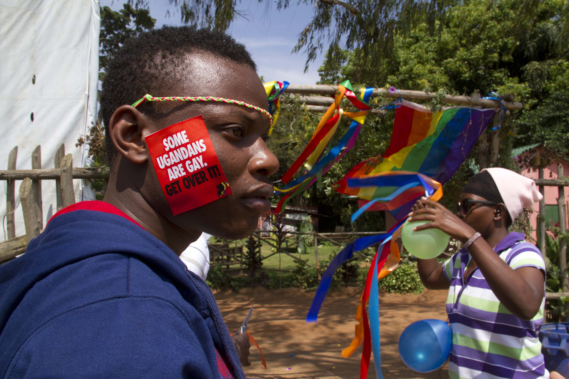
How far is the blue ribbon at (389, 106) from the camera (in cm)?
408.6
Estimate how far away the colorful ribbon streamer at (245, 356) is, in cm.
194.8
